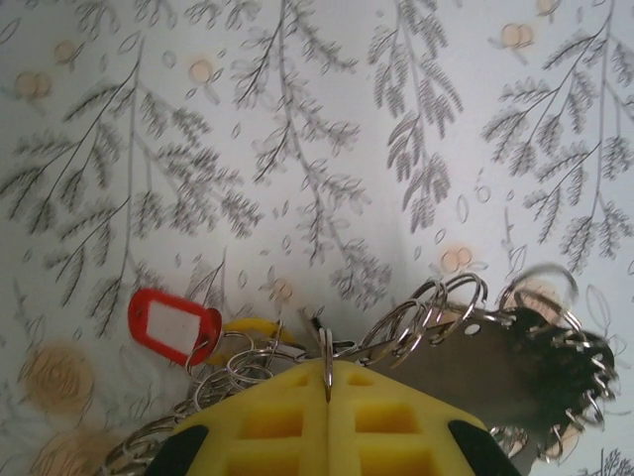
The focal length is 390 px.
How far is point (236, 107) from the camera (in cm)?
15.9
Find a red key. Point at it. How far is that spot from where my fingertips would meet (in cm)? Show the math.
Where the fingertips would meet: pixel (327, 380), depth: about 9.4 cm
Red key: pixel (170, 324), depth: about 15.8 cm
Forward = object depth - fingertip depth = 15.8 - 9.4 = 6.4 cm
Right of the fingertips: about -6.3 cm
Down from the fingertips: about 0.1 cm
Distance = sqrt(forward^2 + right^2 + down^2) = sqrt(6.4^2 + (-6.3)^2 + 0.1^2) = 9.0 cm
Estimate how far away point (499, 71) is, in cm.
16.4
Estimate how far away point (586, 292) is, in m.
0.168
